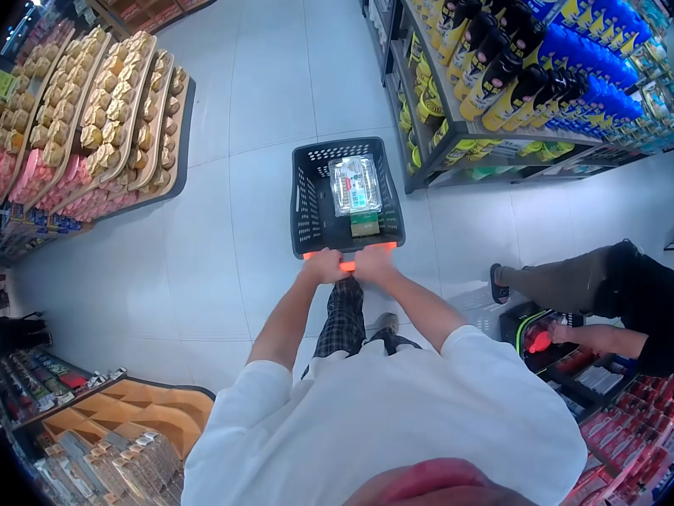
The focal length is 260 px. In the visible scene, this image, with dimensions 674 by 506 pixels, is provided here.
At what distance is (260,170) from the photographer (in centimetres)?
150.4

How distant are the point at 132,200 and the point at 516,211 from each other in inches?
103.61

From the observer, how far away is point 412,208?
144.7cm

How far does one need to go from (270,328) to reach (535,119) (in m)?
0.90

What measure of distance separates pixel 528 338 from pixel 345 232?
126.8 centimetres

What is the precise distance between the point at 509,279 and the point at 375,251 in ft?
3.93

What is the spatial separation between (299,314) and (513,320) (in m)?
1.47

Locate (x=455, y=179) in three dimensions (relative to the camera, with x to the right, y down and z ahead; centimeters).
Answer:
(65.5, -40.4, 129.8)

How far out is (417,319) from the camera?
45.5 centimetres

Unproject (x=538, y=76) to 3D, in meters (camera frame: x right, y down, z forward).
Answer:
(0.434, -0.377, 0.335)

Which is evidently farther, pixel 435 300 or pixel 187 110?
pixel 187 110

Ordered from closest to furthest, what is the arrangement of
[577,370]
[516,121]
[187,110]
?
[516,121], [577,370], [187,110]

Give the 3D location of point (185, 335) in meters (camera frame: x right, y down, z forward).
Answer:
(-1.063, 0.586, 1.535)

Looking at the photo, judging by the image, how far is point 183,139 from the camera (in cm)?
147.8

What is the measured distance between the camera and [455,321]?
0.41 metres

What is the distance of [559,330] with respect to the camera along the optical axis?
72.2cm

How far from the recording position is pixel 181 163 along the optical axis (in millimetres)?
1478

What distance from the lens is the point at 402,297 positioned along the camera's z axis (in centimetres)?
50.7

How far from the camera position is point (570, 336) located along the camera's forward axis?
677 mm

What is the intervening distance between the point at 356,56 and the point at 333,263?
1.58 meters

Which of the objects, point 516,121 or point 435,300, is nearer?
point 435,300

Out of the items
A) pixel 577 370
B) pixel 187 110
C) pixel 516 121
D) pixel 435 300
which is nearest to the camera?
pixel 435 300
